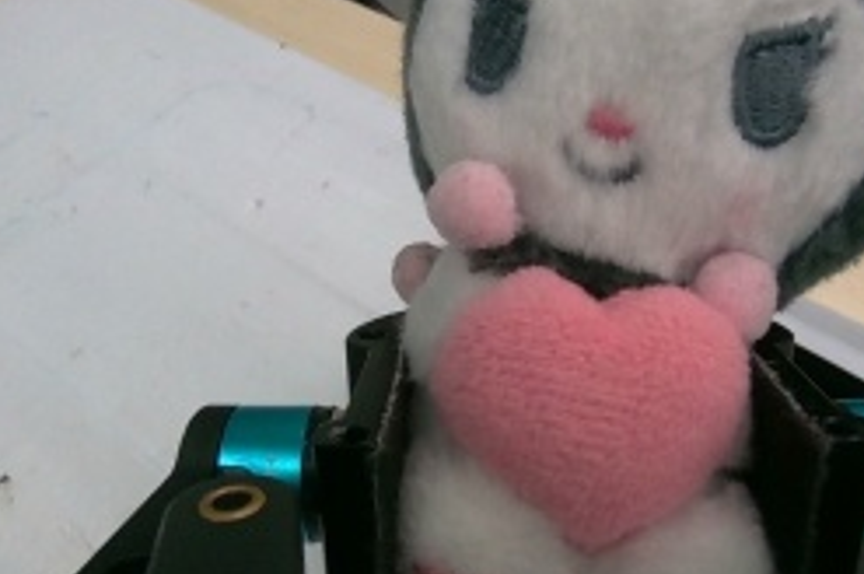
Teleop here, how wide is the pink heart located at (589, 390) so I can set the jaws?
29 millimetres

